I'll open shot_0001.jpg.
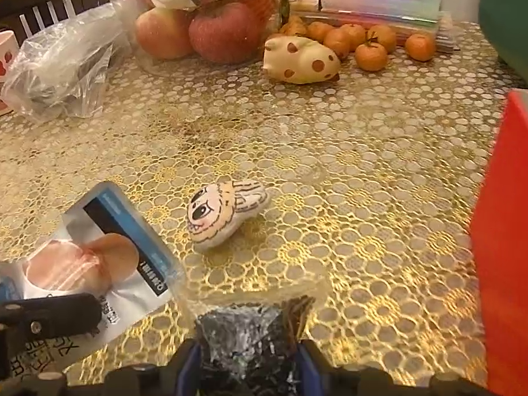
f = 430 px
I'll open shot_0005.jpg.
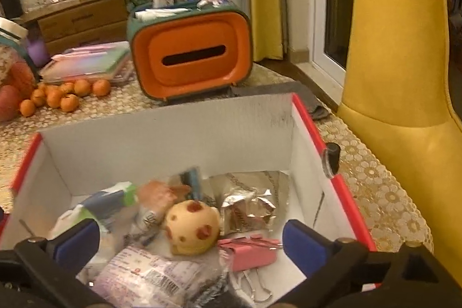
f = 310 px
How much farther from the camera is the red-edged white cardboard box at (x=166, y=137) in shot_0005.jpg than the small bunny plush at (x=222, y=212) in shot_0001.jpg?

6 centimeters.

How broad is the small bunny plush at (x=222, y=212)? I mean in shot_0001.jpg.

Around 6 centimeters.

